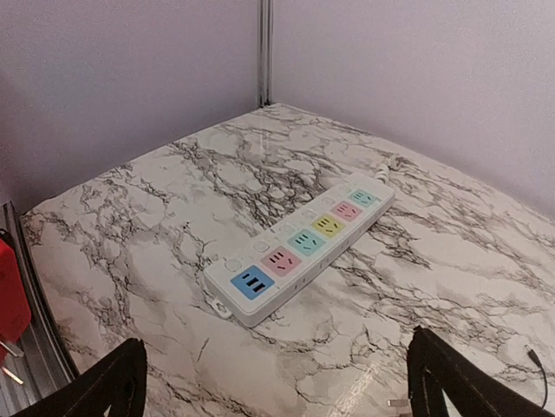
Query: Which one is more in the foreground, point (x=225, y=279) or point (x=427, y=148)?
Result: Point (x=225, y=279)
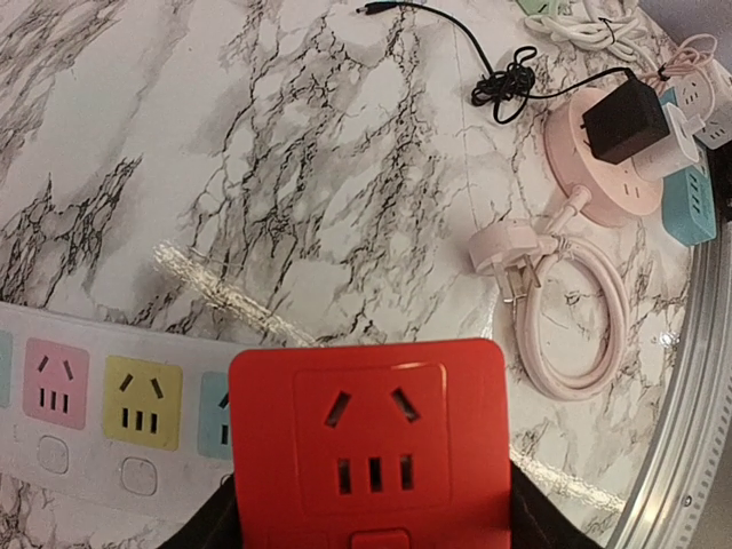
Query: Which one is more in the foreground, point (x=466, y=531) or point (x=690, y=398)?
Result: Point (x=466, y=531)
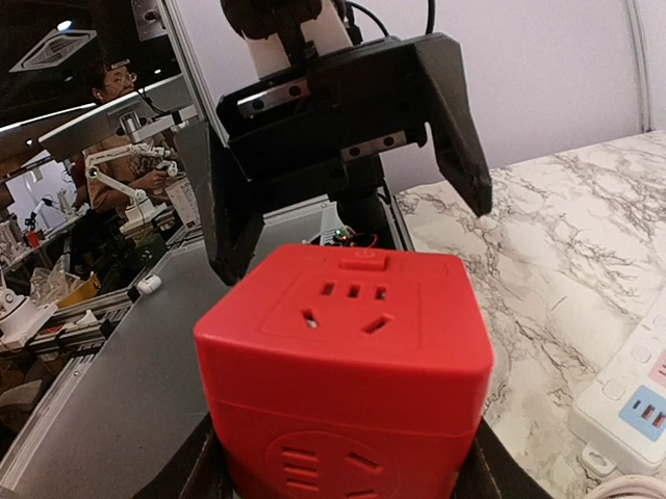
Query: Which one is more in the foreground, point (x=617, y=194) or point (x=131, y=226)?
Result: Point (x=617, y=194)
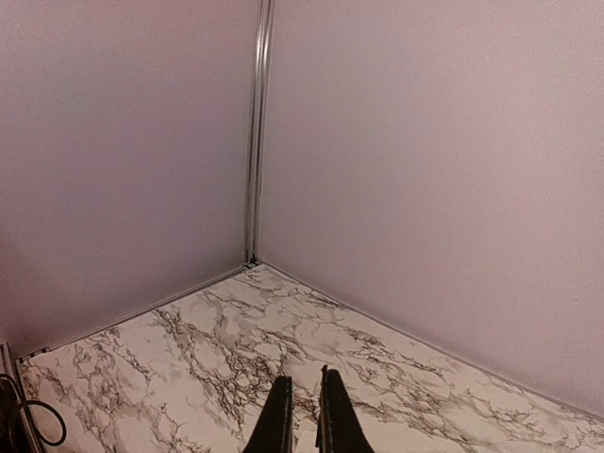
Query: Which one is more in the foreground, point (x=410, y=53) or point (x=41, y=125)?
Result: Point (x=41, y=125)
